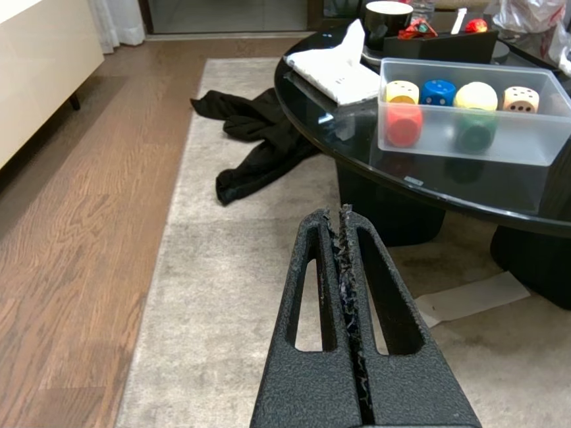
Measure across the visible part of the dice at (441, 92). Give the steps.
Real span ≈ 5.0 cm
Endpoints: (421, 91), (455, 93)
Span in the image = sqrt((455 - 421)^2 + (93 - 91)^2) = 34 px
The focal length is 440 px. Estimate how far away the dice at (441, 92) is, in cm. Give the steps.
Depth = focal length * real span / span in the image = 440 * 5.0 / 34 = 64.7 cm
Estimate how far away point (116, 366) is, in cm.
82.4
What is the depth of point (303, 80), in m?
0.801
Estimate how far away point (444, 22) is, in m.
1.100
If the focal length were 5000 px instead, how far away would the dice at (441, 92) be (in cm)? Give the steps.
Depth = focal length * real span / span in the image = 5000 * 5.0 / 34 = 735.3 cm
